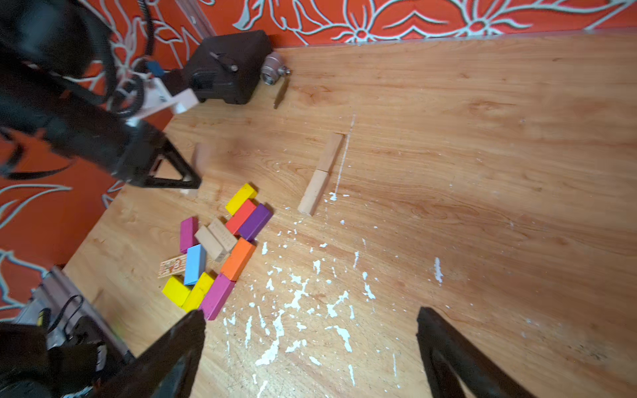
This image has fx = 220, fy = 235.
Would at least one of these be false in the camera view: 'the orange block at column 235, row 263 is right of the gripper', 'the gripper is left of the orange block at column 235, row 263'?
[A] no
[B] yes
B
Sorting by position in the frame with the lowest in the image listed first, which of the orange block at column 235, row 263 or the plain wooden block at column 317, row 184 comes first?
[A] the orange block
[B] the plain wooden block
A
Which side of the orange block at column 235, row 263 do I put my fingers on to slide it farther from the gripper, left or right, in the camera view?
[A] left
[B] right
B
